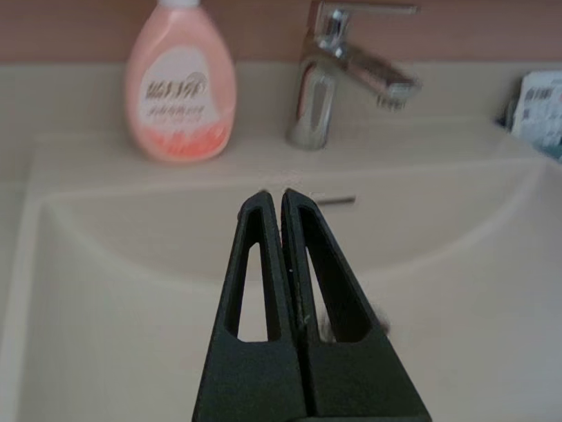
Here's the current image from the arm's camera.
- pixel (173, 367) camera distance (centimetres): 38.9
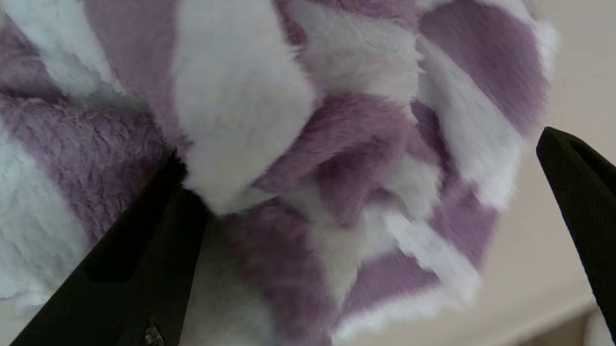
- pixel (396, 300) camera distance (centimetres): 18.1
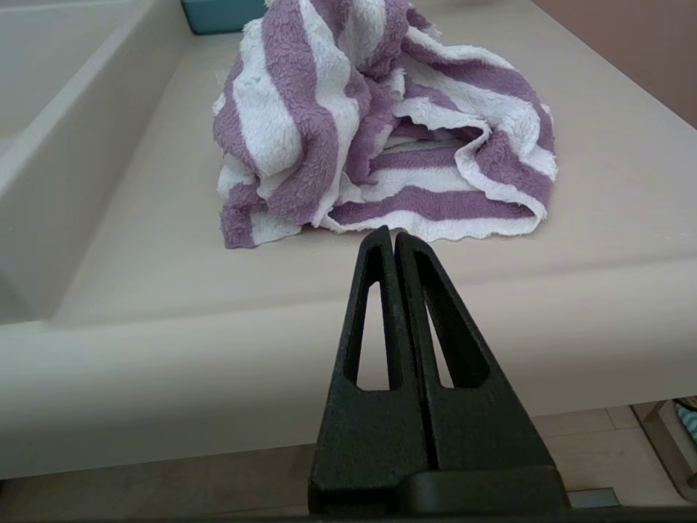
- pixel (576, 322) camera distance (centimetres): 20.5
